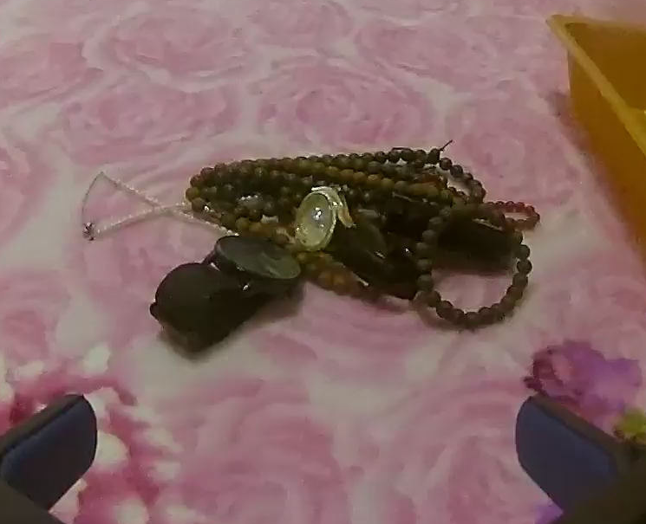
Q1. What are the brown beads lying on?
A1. The brown beads are lying on a pink and white floral cloth.

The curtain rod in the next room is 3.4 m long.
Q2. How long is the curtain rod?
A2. The curtain rod is 3.4 m long.

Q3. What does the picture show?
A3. A gripper's two fingers point toward a tangled pile of dark beads and watches on a pink rose-patterned cloth, with part of a yellow container at the right.

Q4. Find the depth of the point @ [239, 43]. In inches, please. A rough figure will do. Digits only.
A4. 19

